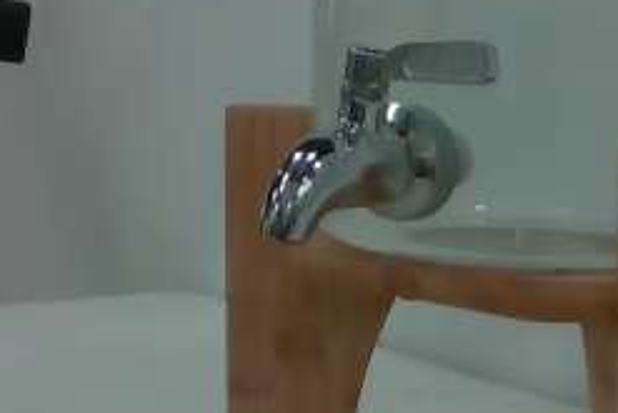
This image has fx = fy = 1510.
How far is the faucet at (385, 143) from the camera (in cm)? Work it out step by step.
Real size ≈ 4.0 cm
Edge pixels: (338, 115), (456, 186)
Size in pixels = sqrt((456 - 338)^2 + (186 - 115)^2) = 138 px
Depth = focal length * real size / size in pixels = 1510 * 4.0 / 138 = 43.8 cm
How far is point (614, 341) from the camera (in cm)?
42.5
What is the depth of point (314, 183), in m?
0.413
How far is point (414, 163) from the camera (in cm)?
43.1
